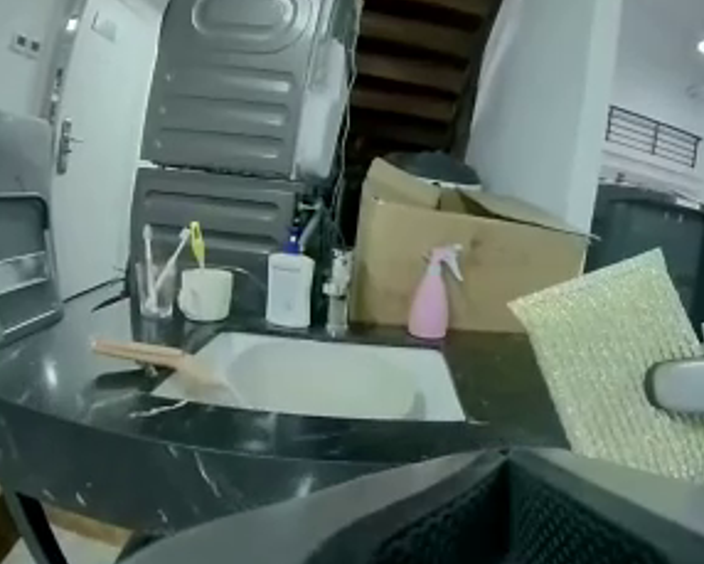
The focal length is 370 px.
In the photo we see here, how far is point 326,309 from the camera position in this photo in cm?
88.3

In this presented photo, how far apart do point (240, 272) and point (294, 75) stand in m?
0.578

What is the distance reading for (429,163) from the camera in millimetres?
1638

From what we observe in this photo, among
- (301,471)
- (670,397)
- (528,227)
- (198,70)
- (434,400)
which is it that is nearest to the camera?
(670,397)

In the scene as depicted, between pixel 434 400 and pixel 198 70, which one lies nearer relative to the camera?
pixel 434 400

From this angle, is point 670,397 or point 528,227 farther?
point 528,227

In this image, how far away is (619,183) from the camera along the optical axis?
1.098m

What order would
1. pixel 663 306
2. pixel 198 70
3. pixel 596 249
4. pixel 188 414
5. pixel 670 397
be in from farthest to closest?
pixel 596 249, pixel 198 70, pixel 188 414, pixel 663 306, pixel 670 397

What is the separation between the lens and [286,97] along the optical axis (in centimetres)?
103.7

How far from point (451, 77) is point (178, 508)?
249.1 cm

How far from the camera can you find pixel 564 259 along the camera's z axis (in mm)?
777

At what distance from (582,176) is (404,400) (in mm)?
863

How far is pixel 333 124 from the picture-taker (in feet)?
3.993

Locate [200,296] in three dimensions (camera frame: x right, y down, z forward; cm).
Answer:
(-29.9, 2.9, 76.8)

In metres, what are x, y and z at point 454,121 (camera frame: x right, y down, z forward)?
(0.671, -1.154, 2.468)

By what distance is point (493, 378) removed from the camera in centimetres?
60.4

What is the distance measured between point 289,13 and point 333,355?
95.3 centimetres

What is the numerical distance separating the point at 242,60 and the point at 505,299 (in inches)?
38.65

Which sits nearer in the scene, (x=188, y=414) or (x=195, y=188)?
(x=188, y=414)

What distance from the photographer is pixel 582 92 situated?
916 mm

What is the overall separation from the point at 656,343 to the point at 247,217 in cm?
108.8

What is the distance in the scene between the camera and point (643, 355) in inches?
5.58

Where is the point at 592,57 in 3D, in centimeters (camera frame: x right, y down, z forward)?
(68.5, -71.4, 87.0)
